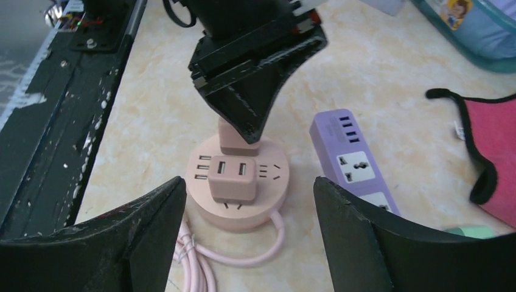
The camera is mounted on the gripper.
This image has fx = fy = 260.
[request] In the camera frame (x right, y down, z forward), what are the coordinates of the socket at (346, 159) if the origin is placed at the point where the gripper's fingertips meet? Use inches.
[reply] (4.0, -0.3, 5.5)
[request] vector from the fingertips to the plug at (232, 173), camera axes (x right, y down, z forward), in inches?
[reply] (-0.7, 0.0, 2.9)
